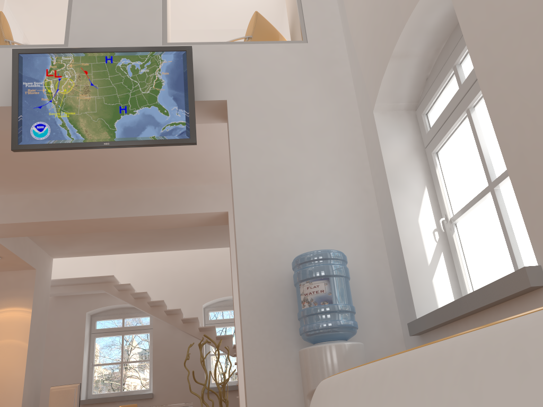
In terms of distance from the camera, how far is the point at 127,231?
25.1 feet

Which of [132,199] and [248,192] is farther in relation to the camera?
[132,199]

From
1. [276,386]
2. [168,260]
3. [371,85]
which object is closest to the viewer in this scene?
[276,386]

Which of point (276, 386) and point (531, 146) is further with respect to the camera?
point (276, 386)

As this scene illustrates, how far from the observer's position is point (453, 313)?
95.2 inches

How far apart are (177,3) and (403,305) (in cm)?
333

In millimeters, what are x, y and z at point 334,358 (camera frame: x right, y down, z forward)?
(368, 909, 2755)

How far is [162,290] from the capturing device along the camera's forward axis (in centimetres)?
965

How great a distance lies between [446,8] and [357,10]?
1.21 m

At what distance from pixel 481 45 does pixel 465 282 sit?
1560mm

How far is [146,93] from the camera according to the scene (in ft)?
12.3

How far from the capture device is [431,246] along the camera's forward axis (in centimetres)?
325

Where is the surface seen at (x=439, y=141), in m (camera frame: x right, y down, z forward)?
(1.18, -0.43, 3.29)

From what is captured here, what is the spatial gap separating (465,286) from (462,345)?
2.72 metres

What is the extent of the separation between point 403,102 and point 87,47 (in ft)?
8.28

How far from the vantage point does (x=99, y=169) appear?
5.67 meters

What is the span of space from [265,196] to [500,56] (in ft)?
6.58

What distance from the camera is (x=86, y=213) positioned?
6.04m

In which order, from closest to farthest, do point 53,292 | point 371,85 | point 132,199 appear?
1. point 371,85
2. point 132,199
3. point 53,292

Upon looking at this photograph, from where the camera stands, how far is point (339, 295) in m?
2.94

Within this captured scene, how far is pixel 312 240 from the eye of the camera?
11.6 ft

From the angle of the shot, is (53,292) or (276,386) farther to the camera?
(53,292)

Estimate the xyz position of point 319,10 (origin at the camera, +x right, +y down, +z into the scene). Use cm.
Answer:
(46, -183, 446)
